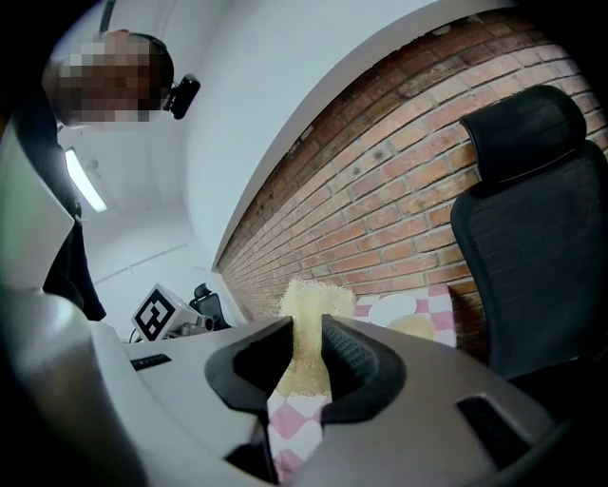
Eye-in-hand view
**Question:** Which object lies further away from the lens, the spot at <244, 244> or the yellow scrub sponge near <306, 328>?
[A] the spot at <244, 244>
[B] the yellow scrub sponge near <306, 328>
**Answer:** [A]

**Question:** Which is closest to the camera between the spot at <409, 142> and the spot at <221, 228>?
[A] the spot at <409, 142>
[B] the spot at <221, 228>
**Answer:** [A]

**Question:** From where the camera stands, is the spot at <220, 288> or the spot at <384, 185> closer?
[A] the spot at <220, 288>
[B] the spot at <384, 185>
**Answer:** [B]

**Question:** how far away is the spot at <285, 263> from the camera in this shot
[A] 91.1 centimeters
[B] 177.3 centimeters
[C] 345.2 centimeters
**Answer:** [A]

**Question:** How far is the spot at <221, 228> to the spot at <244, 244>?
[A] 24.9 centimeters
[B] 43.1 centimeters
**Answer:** [A]

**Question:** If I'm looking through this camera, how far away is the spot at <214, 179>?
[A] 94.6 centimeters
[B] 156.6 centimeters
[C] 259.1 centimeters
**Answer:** [A]

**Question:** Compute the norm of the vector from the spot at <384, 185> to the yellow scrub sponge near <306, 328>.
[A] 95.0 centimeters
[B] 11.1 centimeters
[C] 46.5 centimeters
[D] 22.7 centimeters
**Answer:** [C]

